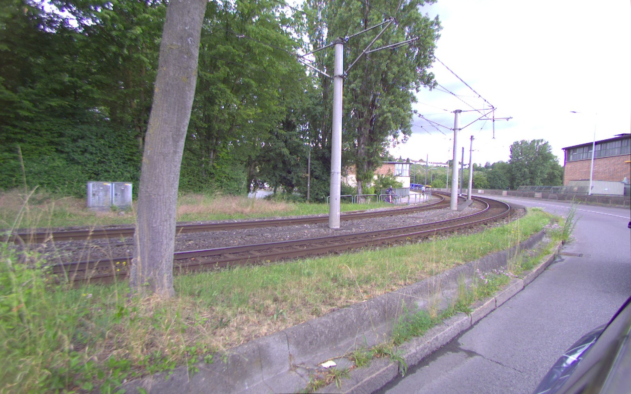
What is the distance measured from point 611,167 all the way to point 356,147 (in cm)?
4351

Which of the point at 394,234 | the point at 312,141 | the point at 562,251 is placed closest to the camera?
the point at 562,251

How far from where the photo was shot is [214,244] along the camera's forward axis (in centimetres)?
822

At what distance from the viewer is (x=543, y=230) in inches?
407

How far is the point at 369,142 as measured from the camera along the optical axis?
2744cm

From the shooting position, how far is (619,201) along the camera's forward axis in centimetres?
3143

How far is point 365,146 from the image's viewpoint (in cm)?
2794

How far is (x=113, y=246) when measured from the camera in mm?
7177

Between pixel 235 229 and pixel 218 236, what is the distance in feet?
4.20

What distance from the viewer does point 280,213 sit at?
52.8 feet

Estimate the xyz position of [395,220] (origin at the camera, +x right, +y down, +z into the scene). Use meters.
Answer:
(3.92, 1.21, 15.23)

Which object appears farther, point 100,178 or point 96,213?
point 100,178

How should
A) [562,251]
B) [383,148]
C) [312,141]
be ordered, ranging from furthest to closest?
[312,141]
[383,148]
[562,251]

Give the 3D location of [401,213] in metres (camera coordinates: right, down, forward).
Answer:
(5.02, 1.08, 18.23)

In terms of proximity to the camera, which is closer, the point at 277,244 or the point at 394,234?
the point at 277,244

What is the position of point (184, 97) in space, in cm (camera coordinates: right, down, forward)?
(-113, -82, 289)

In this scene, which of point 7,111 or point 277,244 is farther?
point 7,111

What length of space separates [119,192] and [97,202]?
2.88 ft

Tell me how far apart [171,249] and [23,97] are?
33.1 feet

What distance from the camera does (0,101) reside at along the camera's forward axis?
39.3 ft

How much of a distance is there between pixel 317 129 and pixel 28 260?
2967 cm

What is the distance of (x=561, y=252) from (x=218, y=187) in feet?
52.2

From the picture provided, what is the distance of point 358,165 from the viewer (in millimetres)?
28116
